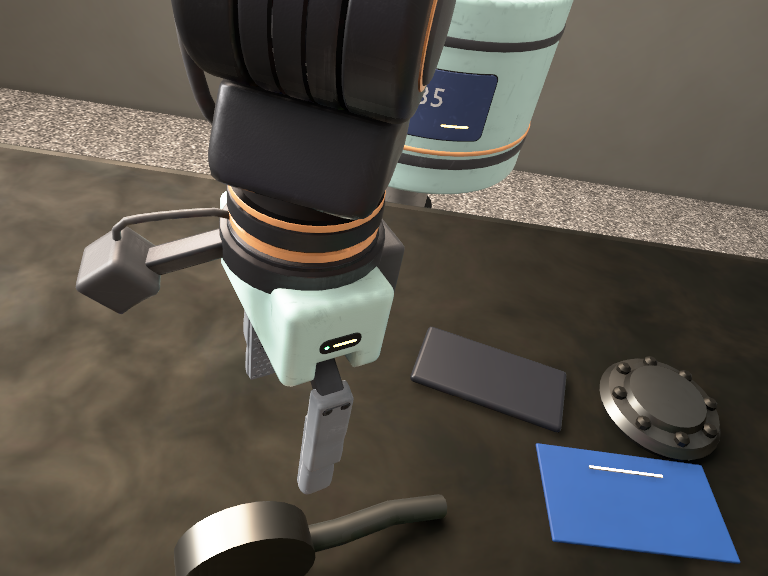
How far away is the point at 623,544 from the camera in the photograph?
0.43 metres

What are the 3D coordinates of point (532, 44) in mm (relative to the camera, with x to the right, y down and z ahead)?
(179, -294, 730)

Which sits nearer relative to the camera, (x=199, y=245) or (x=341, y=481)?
(x=199, y=245)

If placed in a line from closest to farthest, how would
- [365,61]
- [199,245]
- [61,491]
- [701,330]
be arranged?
[365,61], [199,245], [61,491], [701,330]

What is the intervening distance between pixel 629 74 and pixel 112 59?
1.97 metres

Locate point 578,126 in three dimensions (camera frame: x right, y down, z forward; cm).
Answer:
(78.9, -65.5, 244.9)

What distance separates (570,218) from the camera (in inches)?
93.47

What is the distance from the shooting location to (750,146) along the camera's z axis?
2.49 m

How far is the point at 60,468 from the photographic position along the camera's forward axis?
0.40 metres

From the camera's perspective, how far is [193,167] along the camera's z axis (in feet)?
7.21

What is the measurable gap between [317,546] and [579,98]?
2345mm

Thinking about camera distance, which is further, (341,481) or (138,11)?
(138,11)

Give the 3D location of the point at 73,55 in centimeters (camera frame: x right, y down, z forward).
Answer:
(-118.0, -88.4, 229.6)

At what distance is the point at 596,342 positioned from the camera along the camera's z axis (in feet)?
1.92

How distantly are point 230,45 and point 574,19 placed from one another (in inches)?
90.83

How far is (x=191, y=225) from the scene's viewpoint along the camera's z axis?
0.61m

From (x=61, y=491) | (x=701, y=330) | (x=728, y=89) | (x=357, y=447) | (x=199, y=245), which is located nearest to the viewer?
(x=199, y=245)

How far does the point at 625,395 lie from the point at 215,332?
13.84 inches

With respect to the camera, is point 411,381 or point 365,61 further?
point 411,381

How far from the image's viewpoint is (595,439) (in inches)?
19.54

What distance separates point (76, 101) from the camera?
2.40m

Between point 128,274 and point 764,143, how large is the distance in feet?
9.38

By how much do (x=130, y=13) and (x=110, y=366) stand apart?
213.9 cm
